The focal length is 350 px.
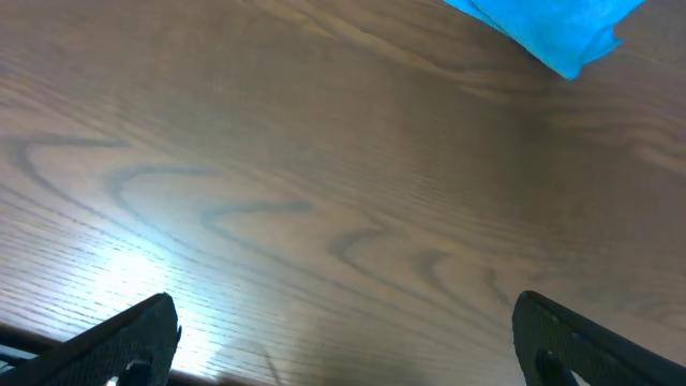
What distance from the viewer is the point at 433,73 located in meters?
0.387

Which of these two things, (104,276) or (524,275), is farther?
(524,275)

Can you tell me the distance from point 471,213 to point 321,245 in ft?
0.555

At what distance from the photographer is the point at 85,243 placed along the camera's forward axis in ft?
1.117

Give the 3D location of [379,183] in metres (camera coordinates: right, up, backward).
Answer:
(0.043, 0.008, -0.375)

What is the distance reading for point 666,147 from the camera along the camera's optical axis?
1.363 feet

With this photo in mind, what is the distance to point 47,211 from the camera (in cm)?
33.8

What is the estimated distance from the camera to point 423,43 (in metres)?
0.388

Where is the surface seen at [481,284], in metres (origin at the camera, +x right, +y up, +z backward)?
(0.157, -0.103, -0.383)

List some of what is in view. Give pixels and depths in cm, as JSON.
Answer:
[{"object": "bright blue cloth", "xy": [541, 25], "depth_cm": 35.9}]

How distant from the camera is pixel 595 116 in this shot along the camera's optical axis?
1.336 feet

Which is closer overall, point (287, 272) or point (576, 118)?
point (287, 272)

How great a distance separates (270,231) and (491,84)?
0.296 meters

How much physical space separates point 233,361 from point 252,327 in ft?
0.127

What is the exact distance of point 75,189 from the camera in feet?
1.121

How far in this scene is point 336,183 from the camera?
37.0 centimetres

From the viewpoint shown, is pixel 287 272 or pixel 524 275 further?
pixel 524 275

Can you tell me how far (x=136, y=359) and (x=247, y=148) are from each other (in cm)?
29.9
